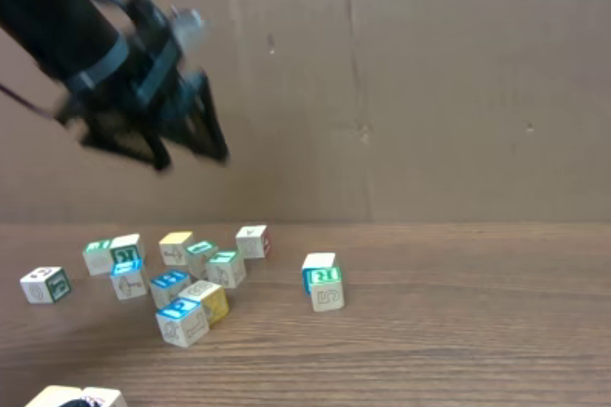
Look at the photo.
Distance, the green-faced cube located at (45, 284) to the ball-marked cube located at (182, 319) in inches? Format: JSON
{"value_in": 8.2}

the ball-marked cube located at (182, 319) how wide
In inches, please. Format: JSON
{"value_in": 1.5}

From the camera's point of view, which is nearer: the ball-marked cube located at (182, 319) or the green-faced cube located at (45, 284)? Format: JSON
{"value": "ball-marked cube"}

